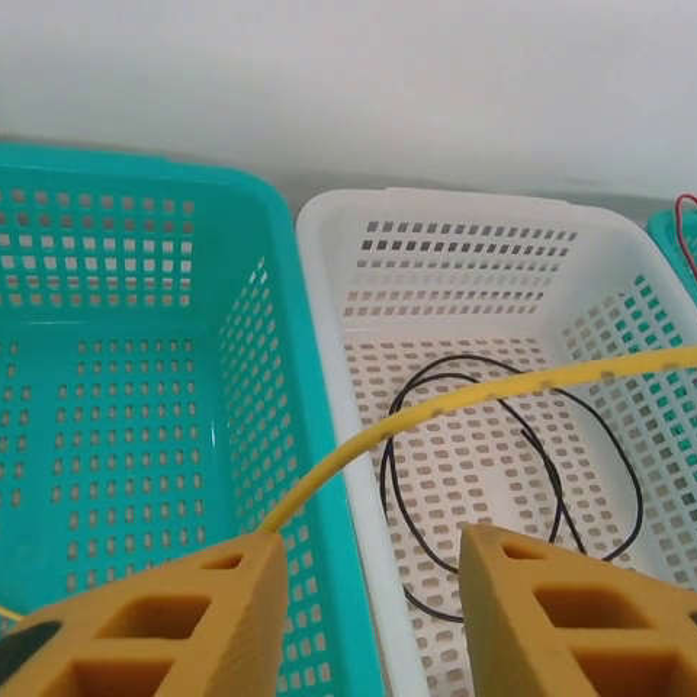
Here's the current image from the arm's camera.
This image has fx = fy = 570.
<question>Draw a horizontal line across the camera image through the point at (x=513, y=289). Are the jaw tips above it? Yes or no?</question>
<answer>No.</answer>
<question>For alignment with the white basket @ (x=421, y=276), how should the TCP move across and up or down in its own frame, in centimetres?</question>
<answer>Right 3.8 cm, down 5.8 cm.</answer>
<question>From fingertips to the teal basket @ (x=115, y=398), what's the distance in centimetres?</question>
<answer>Around 27.9 cm.</answer>
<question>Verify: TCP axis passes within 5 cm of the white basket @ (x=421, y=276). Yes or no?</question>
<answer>No.</answer>
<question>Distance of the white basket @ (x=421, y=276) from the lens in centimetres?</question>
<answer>Around 39.4 cm.</answer>
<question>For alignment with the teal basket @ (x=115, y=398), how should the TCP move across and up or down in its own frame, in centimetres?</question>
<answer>Left 14.8 cm, down 10.2 cm.</answer>
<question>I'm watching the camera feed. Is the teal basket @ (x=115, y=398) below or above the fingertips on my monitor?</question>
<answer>Above.</answer>
